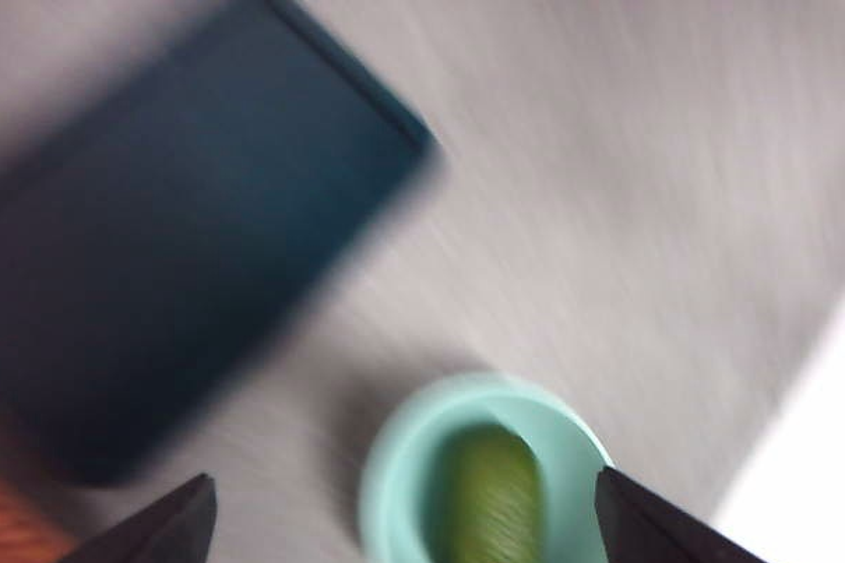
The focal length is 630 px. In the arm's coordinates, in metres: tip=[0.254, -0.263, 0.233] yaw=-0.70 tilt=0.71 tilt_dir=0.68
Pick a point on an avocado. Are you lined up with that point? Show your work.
Avocado: at (488, 518)
Going straight down, the gripper lands at: (343, 534)
Gap right in the picture ≈ 0.063 m
Gap up in the picture ≈ 0.005 m
Picture right, in the arm's axes = (cos(yaw), sin(yaw)) = (cos(-0.70), sin(-0.70)) = (0.765, -0.644)
Picture up, in the arm's axes = (-sin(yaw), cos(yaw)) = (0.644, 0.765)
Move = gap right × picture right + gap up × picture up = 0.063 × (0.765, -0.644) + 0.005 × (0.644, 0.765) = (0.051, -0.037) m
Target = tip + move = (0.254, -0.263) + (0.051, -0.037) = (0.305, -0.300) m
Length of the move = √(0.051² + (-0.037)²) = 0.063 m
Lined up (within 0.02 m)? 0.063 ≥ 0.02, so no
